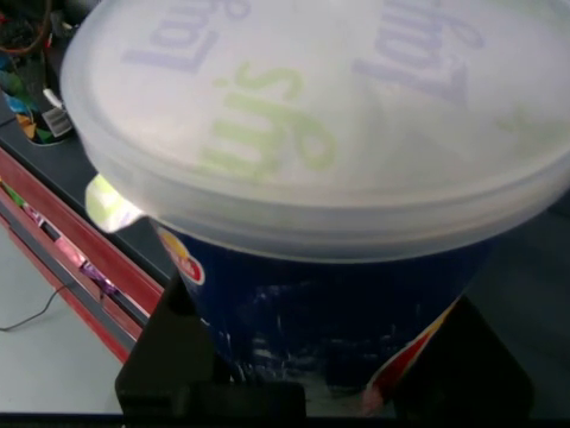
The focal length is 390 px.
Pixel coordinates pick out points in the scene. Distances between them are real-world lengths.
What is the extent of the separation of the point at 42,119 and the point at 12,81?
0.05 meters

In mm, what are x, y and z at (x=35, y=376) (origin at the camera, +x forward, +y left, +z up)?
(1161, 762, -495)

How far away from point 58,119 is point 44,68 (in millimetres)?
60

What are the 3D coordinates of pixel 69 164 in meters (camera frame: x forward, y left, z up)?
(0.439, 0.247, 0.056)

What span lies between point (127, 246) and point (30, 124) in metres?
0.21

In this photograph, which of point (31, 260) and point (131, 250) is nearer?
point (131, 250)

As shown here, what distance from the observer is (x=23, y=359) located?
119.4cm

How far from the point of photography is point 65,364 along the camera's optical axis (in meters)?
1.17

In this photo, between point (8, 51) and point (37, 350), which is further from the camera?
point (37, 350)

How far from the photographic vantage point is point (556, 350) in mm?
289

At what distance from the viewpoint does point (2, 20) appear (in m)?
0.36

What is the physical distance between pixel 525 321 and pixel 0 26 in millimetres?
524

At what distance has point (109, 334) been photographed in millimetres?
1133

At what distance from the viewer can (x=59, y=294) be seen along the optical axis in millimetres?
1273

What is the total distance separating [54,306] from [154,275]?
1183mm

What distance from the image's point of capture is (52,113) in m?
0.44

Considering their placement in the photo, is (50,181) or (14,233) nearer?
(50,181)

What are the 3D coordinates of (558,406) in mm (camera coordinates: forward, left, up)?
(265, -179, -126)

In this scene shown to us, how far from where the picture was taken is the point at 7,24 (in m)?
0.36

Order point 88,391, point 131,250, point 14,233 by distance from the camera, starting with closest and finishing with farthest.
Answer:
point 131,250
point 88,391
point 14,233

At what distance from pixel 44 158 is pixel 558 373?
53.1 cm

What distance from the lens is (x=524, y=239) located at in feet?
1.17

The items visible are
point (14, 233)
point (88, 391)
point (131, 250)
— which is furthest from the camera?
point (14, 233)
